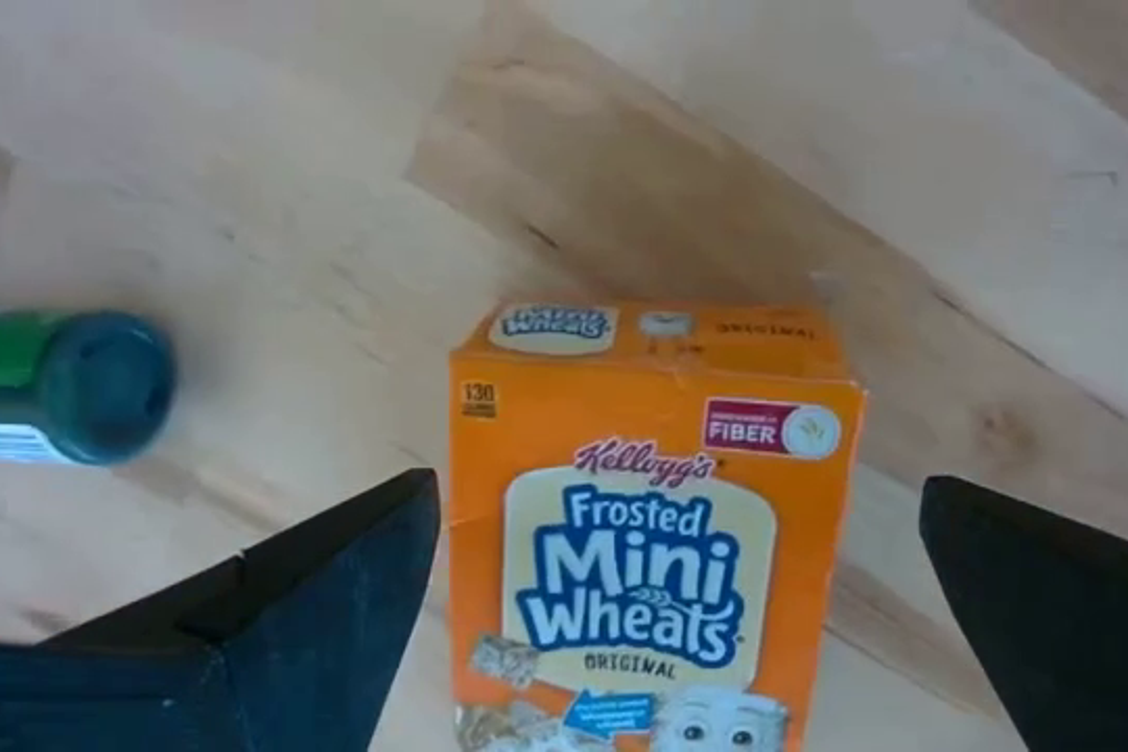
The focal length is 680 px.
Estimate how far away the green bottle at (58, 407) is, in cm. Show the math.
True span ≈ 3.1 cm
Edge pixels: (56, 461), (64, 315)
Span in pixels = √((64 - 56)² + (461 - 315)²) = 146 px
Distance = focal length · true span / span in pixels = 680 · 3.1 / 146 = 14.4 cm
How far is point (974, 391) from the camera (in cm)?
15.2
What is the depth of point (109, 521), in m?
0.18
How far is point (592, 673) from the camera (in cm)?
13.3
